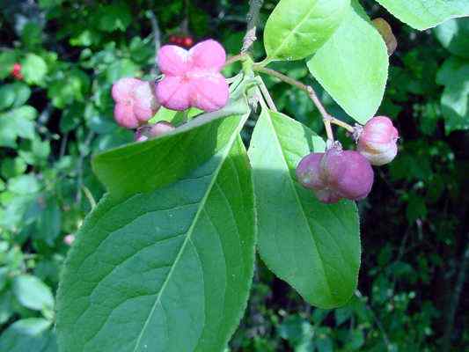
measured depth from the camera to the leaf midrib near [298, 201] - 18 centimetres.
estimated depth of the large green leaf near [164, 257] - 17 centimetres.
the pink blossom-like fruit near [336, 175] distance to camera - 16 centimetres.
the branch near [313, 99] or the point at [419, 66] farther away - The point at [419, 66].
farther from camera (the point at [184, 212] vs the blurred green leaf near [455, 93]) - The blurred green leaf near [455, 93].
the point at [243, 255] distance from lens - 17 centimetres.
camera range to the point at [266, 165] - 18 centimetres.
